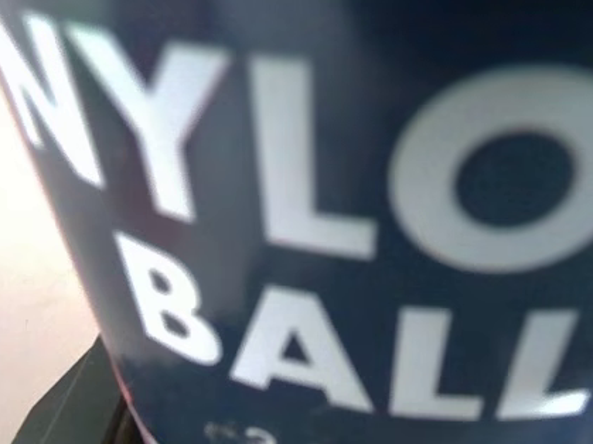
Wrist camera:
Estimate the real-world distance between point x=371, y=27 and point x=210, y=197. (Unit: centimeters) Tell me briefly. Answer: The straight-line distance between point x=371, y=27 and point x=210, y=197 is 1.7cm.
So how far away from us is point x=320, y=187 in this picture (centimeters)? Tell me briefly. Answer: The range from the camera to point x=320, y=187 is 3.9cm.
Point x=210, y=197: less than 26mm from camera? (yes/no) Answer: No.
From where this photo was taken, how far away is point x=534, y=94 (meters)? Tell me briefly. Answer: Along the camera's viewing axis, point x=534, y=94 is 0.034m out.
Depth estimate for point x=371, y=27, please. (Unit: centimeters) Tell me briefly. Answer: The estimated depth of point x=371, y=27 from the camera is 3.4cm.
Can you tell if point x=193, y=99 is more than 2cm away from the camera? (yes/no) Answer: Yes.
